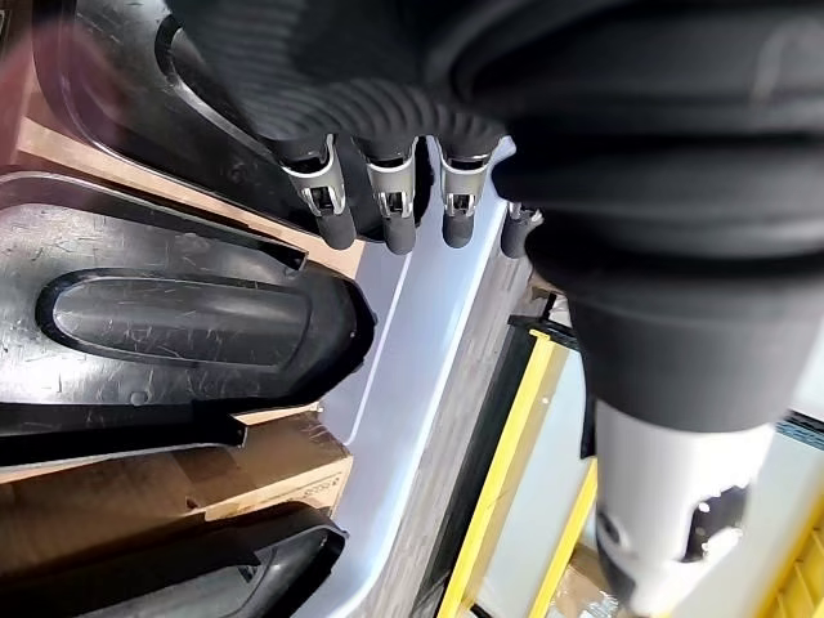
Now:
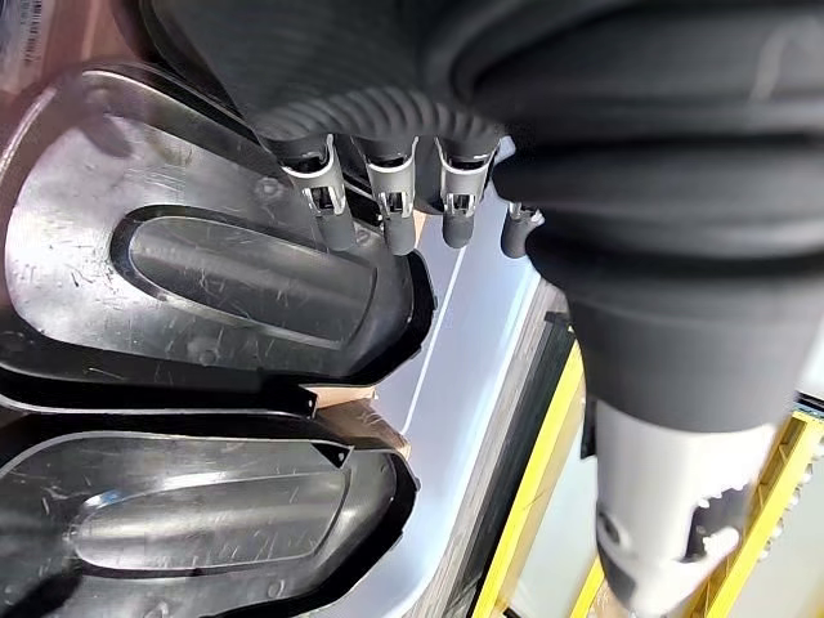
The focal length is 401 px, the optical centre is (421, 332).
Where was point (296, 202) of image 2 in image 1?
[220, 252]
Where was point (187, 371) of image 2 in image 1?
[118, 412]
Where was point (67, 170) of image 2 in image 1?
out of view
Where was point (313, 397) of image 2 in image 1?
[243, 426]
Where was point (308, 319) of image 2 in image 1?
[239, 355]
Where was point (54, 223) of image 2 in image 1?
out of view
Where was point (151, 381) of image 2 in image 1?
[82, 427]
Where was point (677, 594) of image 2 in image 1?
on the gripper
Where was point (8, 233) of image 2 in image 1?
out of view
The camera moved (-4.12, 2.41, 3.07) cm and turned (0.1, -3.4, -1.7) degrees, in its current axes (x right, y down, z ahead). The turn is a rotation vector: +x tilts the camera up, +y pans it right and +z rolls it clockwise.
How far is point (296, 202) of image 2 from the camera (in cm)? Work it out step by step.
Same point in image 1: (220, 252)
Lens distortion: small
With the camera's turn undone = (220, 252) rotated by (-0.1, 3.4, 1.7) degrees = (251, 249)
Shift in y = 249 − 202 = 47 px
Pixels from centre = 249 − 332 = -83 px
Depth = (focal length × move down − pixels from centre × move ahead) / shift = (401 × 2.41 − (-83) × 3.07) / 47 = (966.41 − (-254.81)) / 47 = 1221.22 / 47 = 26.0 cm
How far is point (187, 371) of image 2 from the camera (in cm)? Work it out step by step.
Same point in image 1: (118, 412)
Lens distortion: small
With the camera's turn undone = (118, 412) rotated by (-0.1, 3.4, 1.7) degrees = (152, 401)
Shift in x = 152 − 187 = -35 px
Pixels from centre = 152 − 421 = -269 px
Depth = (focal length × move right − pixels from centre × move ahead) / shift = (401 × (-4.12) − (-269) × 3.07) / (-35) = (-1652.12 − (-825.83)) / (-35) = -826.29 / (-35) = 23.6 cm
